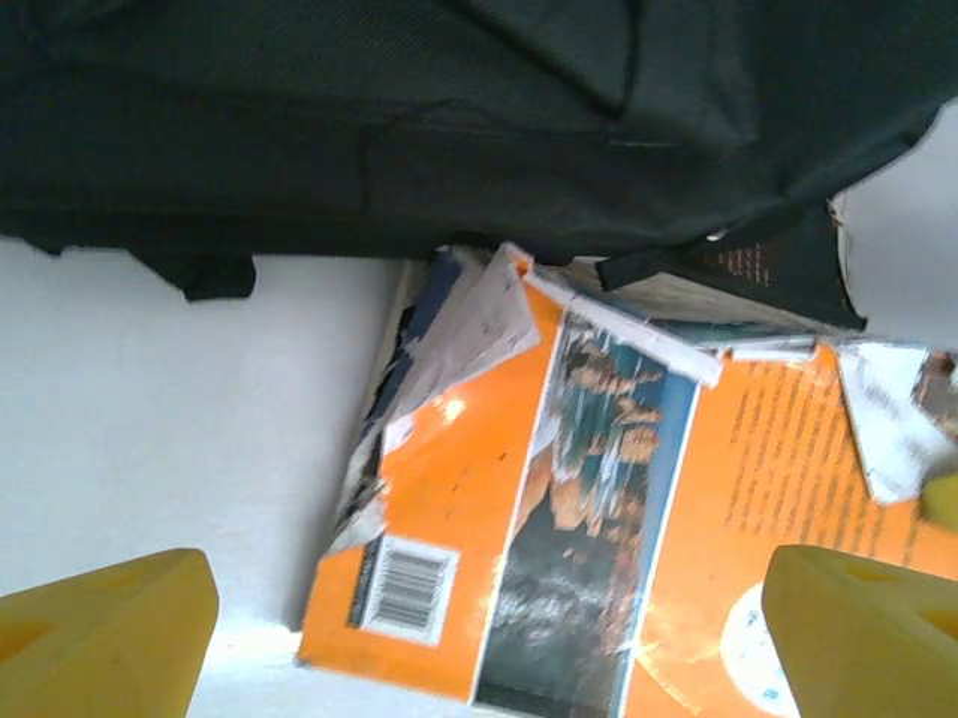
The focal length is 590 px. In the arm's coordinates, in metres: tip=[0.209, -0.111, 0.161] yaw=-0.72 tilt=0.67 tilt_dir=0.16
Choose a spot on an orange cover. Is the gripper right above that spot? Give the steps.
Orange cover: pixel (509, 495)
Spot straight below the gripper: (317, 470)
Error right in the picture ≈ 0.053 m
Error up in the picture ≈ -0.006 m
Picture right, in the arm's axes = (cos(yaw), sin(yaw)) = (cos(-0.72), sin(-0.72)) = (0.752, -0.659)
Picture up, in the arm's axes = (-sin(yaw), cos(yaw)) = (0.659, 0.752)
Move = error right × picture right + error up × picture up = 0.053 × (0.752, -0.659) + (-0.006) × (0.659, 0.752) = (0.036, -0.039) m
Goal = tip + move = (0.209, -0.111) + (0.036, -0.039) = (0.245, -0.150) m
Distance to move = √(0.036² + (-0.039)²) = 0.053 m
Lined up (within 0.02 m)? 0.053 ≥ 0.02, so no
